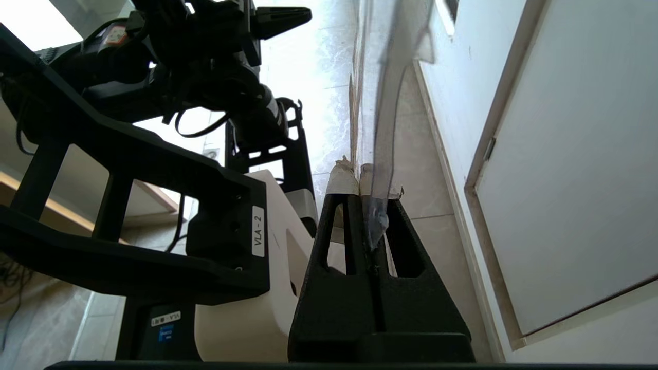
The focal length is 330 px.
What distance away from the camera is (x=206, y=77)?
454 mm

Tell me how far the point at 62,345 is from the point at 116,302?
265 mm

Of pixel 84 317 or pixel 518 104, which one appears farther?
pixel 84 317

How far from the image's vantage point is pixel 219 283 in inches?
7.89

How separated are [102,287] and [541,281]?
0.921m

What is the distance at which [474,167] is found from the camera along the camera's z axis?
1.154 meters

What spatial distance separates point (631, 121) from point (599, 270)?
10.73 inches

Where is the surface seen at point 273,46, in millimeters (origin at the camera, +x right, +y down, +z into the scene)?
(-396, -962, 2319)

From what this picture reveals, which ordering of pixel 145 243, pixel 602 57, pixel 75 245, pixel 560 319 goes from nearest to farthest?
pixel 75 245 < pixel 602 57 < pixel 560 319 < pixel 145 243

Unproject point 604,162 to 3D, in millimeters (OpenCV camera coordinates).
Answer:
(447, -37, 543)

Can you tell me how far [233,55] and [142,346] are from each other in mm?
394

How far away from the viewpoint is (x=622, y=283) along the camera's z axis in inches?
21.32

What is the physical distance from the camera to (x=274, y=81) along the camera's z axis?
6.951 feet

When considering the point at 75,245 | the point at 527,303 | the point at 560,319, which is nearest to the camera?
the point at 75,245

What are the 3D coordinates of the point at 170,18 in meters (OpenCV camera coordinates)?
(-0.193, -0.203, 0.404)

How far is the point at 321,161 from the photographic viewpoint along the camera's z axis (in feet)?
5.593

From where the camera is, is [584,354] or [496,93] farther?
[496,93]

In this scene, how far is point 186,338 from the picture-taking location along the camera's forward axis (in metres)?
0.416

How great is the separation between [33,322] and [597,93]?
216.2 centimetres

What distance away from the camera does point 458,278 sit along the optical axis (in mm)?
1285

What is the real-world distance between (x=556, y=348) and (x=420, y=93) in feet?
4.566

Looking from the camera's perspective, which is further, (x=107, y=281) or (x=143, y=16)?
(x=143, y=16)

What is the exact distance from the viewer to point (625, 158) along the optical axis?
1.639 feet
